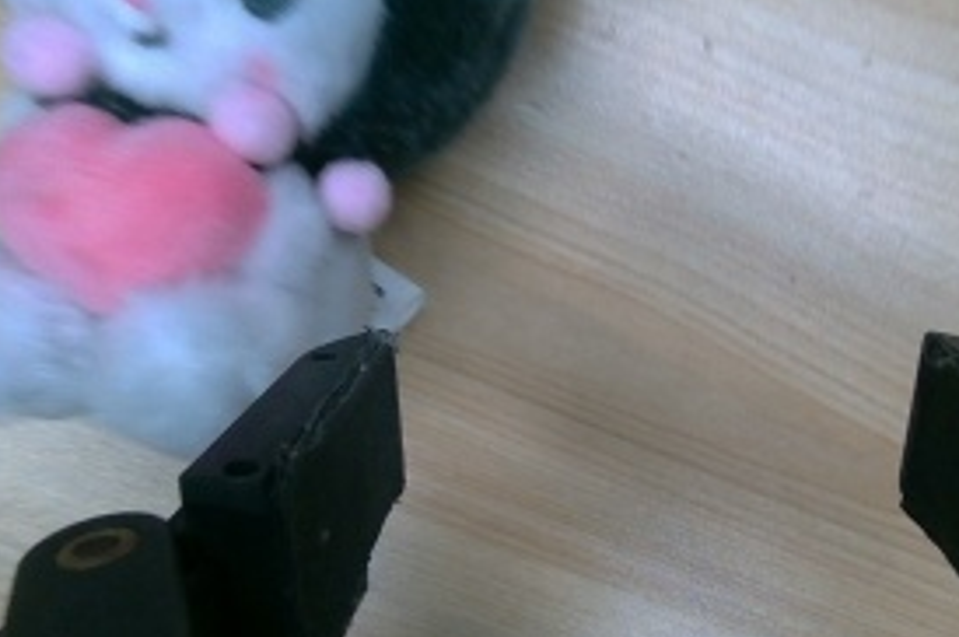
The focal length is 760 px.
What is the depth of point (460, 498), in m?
0.14
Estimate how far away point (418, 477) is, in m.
0.14
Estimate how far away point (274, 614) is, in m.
0.07
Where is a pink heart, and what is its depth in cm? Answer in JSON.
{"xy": [124, 204], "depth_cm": 8.5}
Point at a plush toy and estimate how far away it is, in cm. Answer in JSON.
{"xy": [250, 68], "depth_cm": 9.2}
